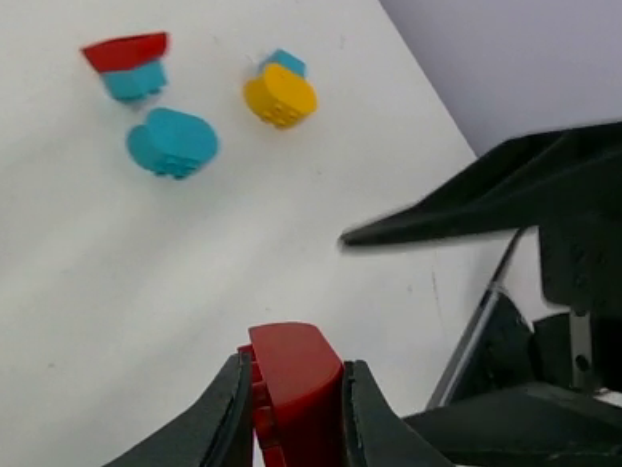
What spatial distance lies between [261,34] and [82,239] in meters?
0.298

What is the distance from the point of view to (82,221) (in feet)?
1.449

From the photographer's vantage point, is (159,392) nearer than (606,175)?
No

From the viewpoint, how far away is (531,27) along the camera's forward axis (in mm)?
770

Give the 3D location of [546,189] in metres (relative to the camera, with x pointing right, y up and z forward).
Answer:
(0.059, 0.011, 0.158)

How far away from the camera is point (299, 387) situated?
0.451 ft

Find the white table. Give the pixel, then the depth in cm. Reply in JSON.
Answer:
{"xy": [10, 306], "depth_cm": 39.1}

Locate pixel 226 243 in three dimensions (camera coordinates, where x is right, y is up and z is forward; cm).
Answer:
(-6.9, -0.9, 51.9)

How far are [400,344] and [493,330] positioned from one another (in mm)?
157

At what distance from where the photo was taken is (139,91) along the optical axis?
480 mm

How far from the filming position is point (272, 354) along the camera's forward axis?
158mm

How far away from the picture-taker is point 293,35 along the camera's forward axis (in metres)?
0.665

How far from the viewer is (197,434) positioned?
9.3 cm

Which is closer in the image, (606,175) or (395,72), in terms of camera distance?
(606,175)

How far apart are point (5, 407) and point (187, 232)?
0.612 ft

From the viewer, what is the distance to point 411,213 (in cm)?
18.0

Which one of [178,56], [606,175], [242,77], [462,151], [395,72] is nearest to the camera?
[606,175]

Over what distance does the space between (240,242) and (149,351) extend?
0.422 feet
